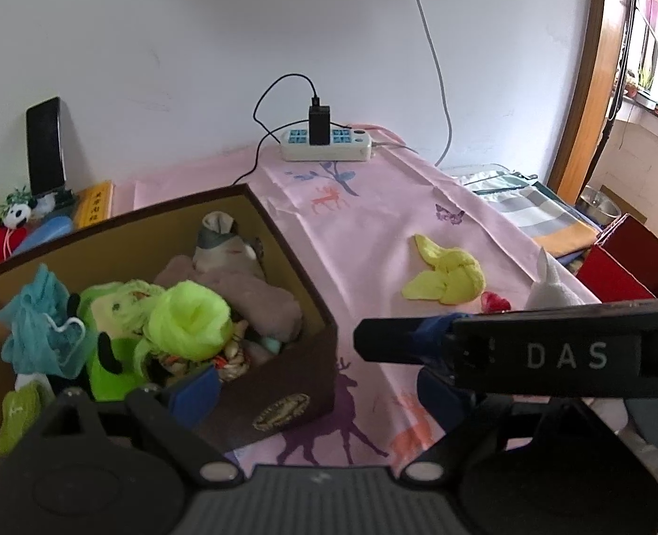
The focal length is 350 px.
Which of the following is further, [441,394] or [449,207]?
[449,207]

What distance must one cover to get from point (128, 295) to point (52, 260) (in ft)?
0.36

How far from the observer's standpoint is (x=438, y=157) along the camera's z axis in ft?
3.01

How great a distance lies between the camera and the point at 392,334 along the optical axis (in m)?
0.13

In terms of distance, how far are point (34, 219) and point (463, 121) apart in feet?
3.39

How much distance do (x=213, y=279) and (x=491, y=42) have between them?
945 mm

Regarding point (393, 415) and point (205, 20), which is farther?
point (205, 20)

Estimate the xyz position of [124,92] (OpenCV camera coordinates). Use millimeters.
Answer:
(-349, -306, 477)

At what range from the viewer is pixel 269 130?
637mm

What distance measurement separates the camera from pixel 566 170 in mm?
1214

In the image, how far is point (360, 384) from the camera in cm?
29.1

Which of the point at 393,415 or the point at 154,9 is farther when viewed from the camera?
the point at 154,9

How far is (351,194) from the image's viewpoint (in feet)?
1.75

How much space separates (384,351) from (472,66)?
927 mm

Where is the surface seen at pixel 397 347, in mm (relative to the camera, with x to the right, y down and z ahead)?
(26, 30, 130)

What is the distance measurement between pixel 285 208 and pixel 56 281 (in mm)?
321

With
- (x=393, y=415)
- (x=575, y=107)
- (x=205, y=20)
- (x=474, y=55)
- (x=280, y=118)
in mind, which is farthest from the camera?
(x=575, y=107)

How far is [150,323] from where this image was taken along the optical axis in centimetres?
22.2

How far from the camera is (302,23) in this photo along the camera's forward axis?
1.789ft

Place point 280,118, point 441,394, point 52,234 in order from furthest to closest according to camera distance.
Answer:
point 280,118, point 52,234, point 441,394

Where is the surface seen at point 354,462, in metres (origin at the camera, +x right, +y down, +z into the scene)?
(0.020, 0.148, 0.238)

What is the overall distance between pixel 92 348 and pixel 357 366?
8.97 inches

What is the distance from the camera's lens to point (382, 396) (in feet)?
0.92
